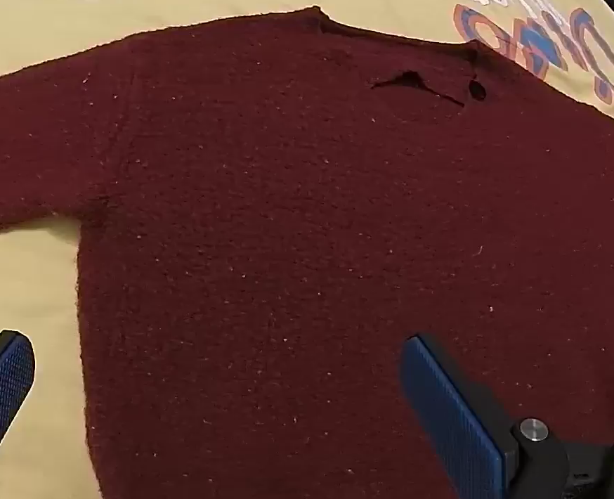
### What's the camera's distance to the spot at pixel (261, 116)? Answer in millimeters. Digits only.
310

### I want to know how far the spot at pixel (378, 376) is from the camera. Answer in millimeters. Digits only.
259

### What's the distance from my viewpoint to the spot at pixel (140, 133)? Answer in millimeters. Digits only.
281

